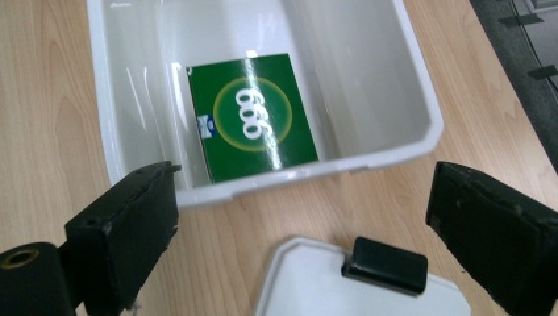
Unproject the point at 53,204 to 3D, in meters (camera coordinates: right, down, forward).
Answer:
(-0.190, 0.040, 0.240)

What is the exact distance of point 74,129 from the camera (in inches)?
10.07

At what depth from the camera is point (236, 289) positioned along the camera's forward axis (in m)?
0.245

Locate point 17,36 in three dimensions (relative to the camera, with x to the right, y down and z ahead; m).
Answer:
(-0.244, -0.114, 0.267)

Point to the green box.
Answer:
[254, 124]

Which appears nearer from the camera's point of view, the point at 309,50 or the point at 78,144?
the point at 78,144

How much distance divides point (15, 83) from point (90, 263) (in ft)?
0.964

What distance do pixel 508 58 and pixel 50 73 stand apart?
1518mm

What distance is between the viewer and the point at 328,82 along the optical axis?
28.5 centimetres

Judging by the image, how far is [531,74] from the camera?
3.864 feet

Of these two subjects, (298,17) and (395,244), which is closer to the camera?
(395,244)

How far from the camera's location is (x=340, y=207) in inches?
10.79

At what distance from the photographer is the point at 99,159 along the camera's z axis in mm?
253

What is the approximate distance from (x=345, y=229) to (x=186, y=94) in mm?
199

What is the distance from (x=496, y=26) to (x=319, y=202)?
1.418 meters

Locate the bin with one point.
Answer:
(421,99)

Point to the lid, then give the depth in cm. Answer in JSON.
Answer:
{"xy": [316, 282], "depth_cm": 23.0}

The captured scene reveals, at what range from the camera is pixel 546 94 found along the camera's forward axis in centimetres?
116.6

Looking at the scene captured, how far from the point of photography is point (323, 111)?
289mm

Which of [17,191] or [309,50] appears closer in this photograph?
[17,191]
